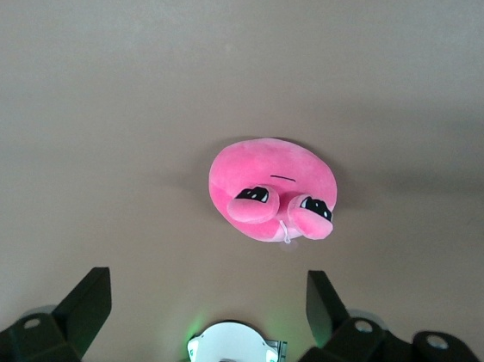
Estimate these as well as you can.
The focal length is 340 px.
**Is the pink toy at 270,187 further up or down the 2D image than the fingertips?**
up

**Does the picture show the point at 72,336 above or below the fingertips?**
below

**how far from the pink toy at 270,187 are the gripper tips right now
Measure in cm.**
27.0

